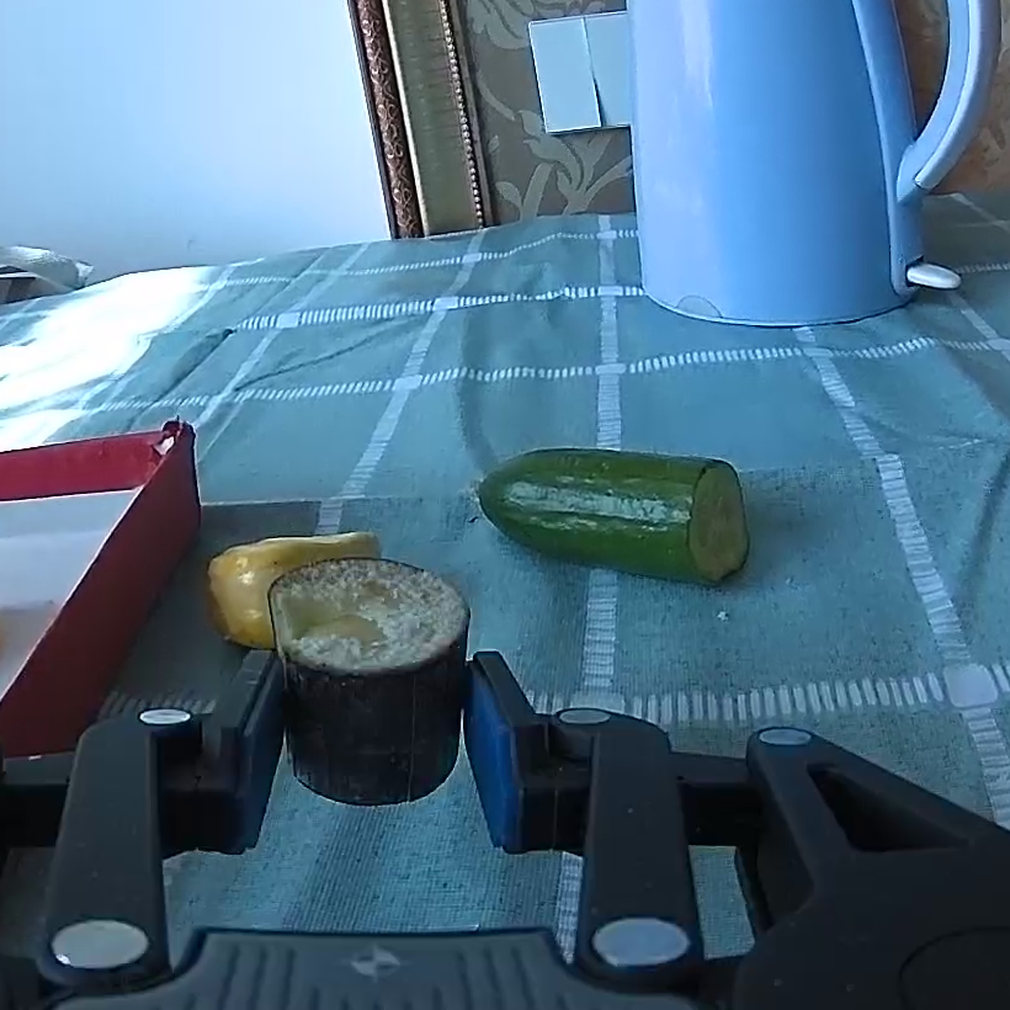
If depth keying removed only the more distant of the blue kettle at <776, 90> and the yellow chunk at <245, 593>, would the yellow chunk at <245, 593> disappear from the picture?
no
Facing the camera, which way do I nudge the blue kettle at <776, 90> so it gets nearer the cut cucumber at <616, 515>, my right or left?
right
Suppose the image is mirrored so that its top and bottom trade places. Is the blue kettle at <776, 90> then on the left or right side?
right
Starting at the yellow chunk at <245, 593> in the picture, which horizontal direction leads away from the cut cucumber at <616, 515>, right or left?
left
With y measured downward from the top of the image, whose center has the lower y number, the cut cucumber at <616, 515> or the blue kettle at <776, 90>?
the blue kettle
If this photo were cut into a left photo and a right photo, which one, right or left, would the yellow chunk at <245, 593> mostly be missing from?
right
